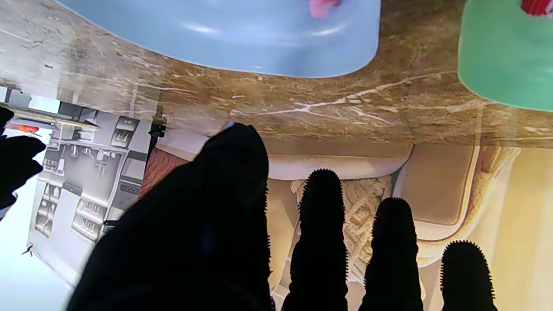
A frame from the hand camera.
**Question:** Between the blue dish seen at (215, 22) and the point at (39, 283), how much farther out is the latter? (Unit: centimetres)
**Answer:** 283.1 centimetres

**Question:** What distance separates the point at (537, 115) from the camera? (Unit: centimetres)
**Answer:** 23.4 centimetres

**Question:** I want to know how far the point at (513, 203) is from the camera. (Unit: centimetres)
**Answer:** 29.1 centimetres

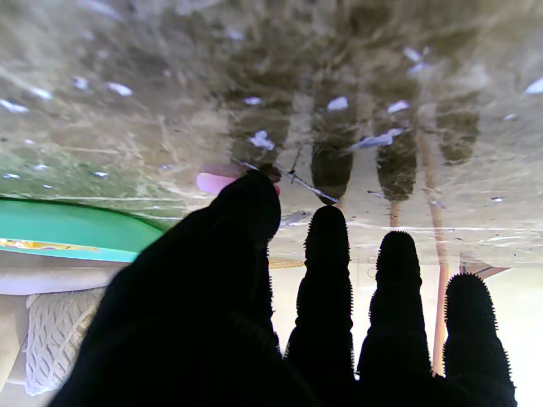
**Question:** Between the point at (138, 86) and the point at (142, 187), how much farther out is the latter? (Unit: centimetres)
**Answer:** 7.5 centimetres

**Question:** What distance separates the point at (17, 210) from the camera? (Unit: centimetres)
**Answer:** 18.3 centimetres

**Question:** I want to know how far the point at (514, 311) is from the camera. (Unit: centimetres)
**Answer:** 33.0 centimetres

